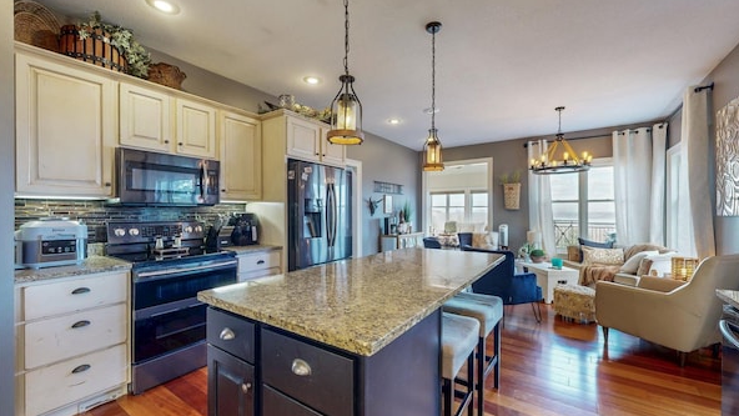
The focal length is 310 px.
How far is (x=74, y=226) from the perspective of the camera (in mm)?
2034

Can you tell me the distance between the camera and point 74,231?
6.65 feet

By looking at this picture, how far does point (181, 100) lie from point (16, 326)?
1830 millimetres

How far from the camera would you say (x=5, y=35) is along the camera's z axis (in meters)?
1.61

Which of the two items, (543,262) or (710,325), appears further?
(543,262)

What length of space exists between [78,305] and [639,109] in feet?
20.4

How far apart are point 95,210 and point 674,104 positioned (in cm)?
636

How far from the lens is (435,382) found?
1.33 m

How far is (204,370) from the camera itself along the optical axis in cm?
248

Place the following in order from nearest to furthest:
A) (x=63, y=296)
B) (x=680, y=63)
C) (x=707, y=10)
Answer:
(x=63, y=296), (x=707, y=10), (x=680, y=63)

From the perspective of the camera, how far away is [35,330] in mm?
1726

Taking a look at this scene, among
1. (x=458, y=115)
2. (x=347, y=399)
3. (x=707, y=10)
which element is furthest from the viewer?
(x=458, y=115)

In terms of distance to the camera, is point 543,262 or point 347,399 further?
point 543,262

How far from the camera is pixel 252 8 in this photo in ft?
7.00

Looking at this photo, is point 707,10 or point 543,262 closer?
point 707,10

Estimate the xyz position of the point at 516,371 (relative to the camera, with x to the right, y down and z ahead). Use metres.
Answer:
(1.16, 1.30, 2.51)

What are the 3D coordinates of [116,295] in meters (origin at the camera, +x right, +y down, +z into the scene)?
(-1.67, 0.58, 2.04)

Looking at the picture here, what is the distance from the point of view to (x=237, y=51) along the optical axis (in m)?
2.70

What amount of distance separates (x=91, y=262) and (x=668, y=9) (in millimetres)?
4240

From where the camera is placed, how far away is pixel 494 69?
3047 millimetres

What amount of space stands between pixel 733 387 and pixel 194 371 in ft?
10.5

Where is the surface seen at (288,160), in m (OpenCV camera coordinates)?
(-0.80, -0.47, 3.10)

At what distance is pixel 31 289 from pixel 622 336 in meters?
4.72
